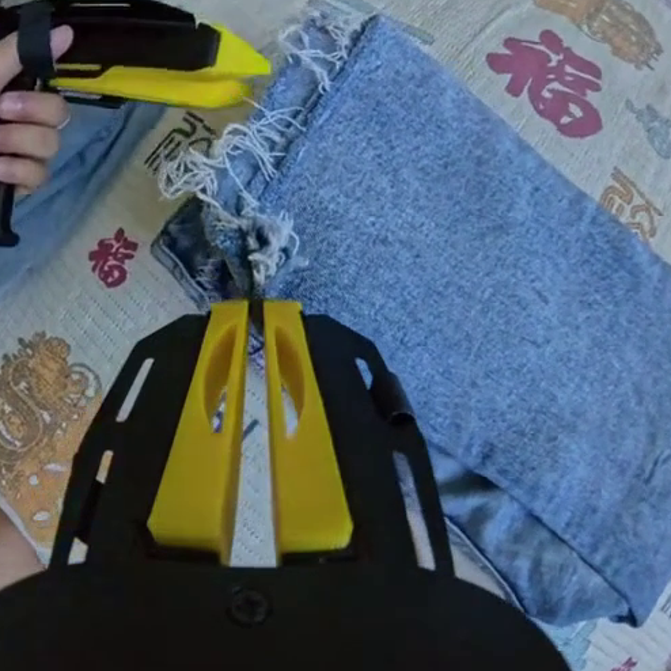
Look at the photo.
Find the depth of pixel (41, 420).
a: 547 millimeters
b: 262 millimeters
b
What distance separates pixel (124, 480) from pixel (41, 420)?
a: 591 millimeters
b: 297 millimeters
b
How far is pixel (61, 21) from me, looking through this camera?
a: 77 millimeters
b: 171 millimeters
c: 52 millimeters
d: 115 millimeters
d
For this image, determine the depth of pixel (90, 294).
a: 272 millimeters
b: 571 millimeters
a
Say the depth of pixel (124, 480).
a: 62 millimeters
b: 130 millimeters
a
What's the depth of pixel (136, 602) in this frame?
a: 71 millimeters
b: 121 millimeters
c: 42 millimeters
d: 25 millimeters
c
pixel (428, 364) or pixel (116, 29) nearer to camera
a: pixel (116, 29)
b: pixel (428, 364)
a
